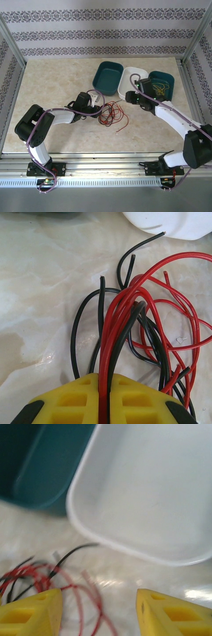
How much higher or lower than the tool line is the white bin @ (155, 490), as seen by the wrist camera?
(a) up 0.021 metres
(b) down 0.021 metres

a

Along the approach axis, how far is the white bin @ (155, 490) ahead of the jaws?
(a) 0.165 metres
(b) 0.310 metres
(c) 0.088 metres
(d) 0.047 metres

a

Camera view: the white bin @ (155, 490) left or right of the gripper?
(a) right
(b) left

a

